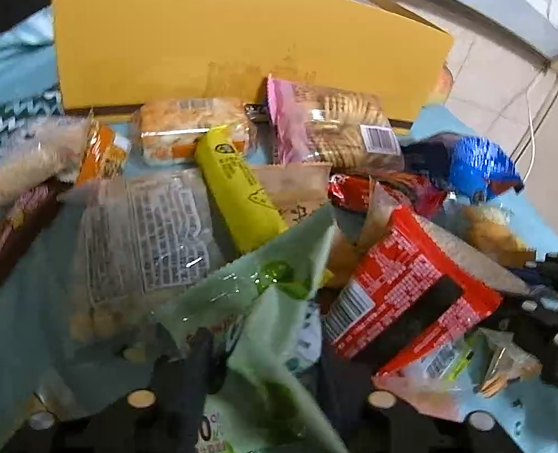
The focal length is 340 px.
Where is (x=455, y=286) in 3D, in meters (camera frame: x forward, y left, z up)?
(0.126, -0.073, -0.023)

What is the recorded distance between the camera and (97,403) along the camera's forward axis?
4.46 inches

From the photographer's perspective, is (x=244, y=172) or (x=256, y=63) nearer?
(x=244, y=172)

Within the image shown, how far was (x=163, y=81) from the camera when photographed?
222mm

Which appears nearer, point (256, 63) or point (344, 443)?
point (344, 443)

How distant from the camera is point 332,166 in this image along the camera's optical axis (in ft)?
0.73

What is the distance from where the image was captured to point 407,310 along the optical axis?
131 mm

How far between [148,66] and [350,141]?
0.15 metres

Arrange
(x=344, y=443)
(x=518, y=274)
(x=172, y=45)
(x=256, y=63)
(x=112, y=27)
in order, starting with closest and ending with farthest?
(x=344, y=443) < (x=518, y=274) < (x=112, y=27) < (x=172, y=45) < (x=256, y=63)

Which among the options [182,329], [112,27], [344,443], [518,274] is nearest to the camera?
[344,443]

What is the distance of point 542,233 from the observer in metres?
0.28

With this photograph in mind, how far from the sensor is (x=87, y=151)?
169 mm

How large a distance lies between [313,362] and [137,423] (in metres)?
0.05

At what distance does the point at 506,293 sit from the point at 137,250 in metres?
0.16

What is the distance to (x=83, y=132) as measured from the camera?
0.17 m

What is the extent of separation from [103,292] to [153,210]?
0.04 meters

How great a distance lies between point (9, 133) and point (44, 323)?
18.3cm

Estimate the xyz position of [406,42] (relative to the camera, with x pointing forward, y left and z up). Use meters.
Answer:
(0.238, -0.106, 0.152)

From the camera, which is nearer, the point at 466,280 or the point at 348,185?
the point at 466,280

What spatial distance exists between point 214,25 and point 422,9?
0.55m

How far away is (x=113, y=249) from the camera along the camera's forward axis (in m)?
0.12

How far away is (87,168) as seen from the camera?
17.0 centimetres

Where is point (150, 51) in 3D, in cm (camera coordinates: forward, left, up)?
(20.1, 8.6, 12.3)
